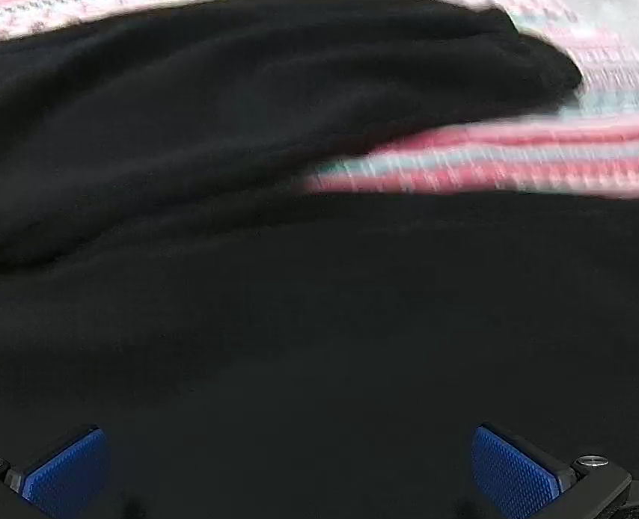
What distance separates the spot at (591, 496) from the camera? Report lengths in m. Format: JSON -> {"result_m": 0.075}
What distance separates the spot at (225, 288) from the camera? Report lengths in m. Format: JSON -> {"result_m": 0.212}
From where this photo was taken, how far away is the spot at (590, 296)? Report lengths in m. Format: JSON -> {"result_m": 0.232}
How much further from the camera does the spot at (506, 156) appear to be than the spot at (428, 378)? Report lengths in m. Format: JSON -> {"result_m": 0.098}
